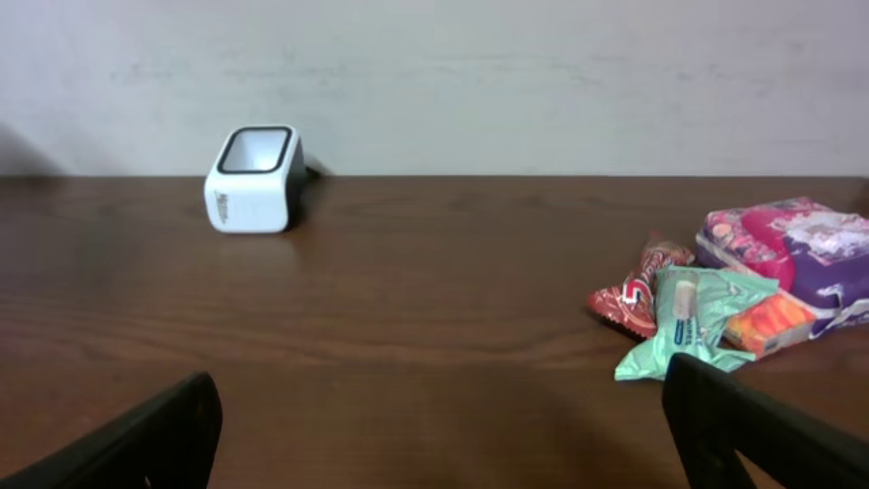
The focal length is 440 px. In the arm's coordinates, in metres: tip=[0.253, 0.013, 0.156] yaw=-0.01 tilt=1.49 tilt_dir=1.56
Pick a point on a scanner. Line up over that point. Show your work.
Scanner: pixel (251, 179)
Spot straight below the gripper: below the picture
Gap right in the picture ≈ -0.190 m
Gap up in the picture ≈ 0.366 m
Picture right, in the arm's axes = (cos(yaw), sin(yaw)) = (cos(-0.01), sin(-0.01)) = (1.000, -0.010)
Picture up, in the arm's axes = (-sin(yaw), cos(yaw)) = (0.010, 1.000)
Move = gap right × picture right + gap up × picture up = -0.190 × (1.000, -0.010) + 0.366 × (0.010, 1.000) = (-0.186, 0.368) m
Target = tip + move = (0.253, 0.013) + (-0.186, 0.368) = (0.067, 0.381) m
Distance to move = √((-0.186)² + 0.368²) = 0.412 m
Lined up before the move (within 0.02 m)? 0.412 ≥ 0.02, so no
